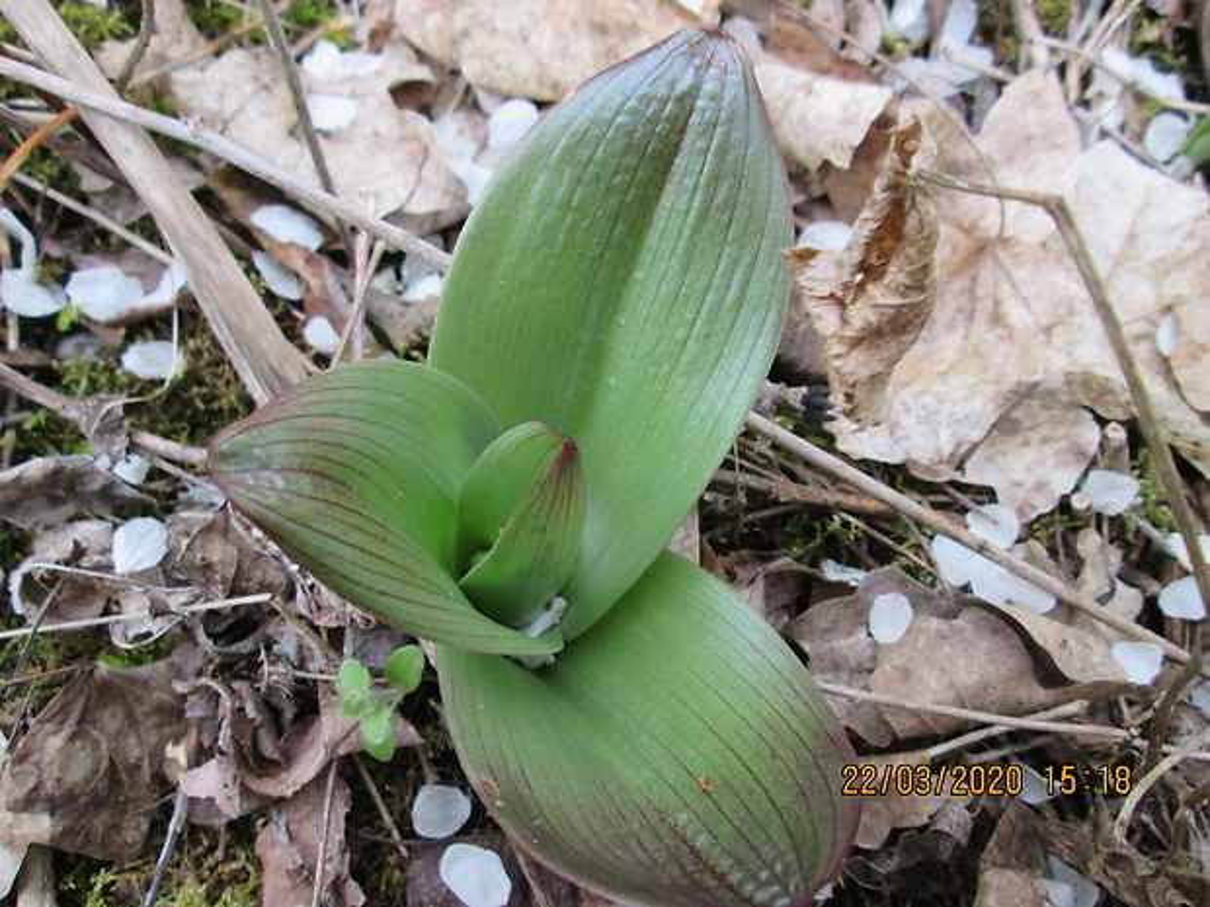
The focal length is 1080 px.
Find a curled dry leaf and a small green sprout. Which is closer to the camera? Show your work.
Curled dry leaf: at (873, 285), depth ≈ 21.0 cm
Small green sprout: at (379, 697), depth ≈ 18.6 cm
Compare the depths: 18.6 < 21.0
Closer: small green sprout
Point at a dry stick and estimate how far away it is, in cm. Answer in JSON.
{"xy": [955, 531], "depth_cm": 21.0}
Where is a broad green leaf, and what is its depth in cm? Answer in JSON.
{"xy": [629, 293], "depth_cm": 18.0}
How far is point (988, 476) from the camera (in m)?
0.232
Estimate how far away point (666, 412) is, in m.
0.177
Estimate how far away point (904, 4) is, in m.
0.277
